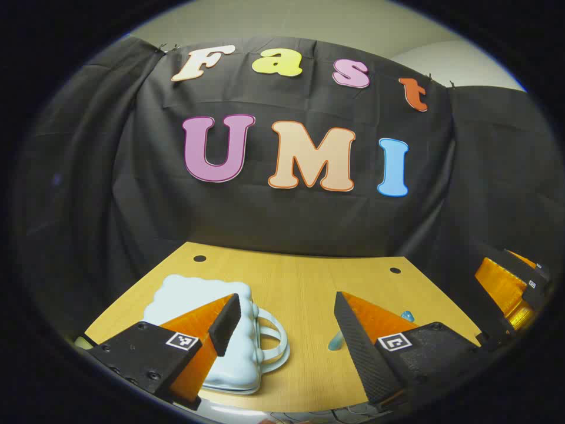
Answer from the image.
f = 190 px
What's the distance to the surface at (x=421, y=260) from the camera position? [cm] 66.0cm.
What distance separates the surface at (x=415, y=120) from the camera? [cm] 59.1cm.
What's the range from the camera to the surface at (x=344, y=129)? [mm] 614mm.
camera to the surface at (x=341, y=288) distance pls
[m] 0.529m.
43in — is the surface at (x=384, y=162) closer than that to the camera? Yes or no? Yes.
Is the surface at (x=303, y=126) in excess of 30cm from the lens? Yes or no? Yes.
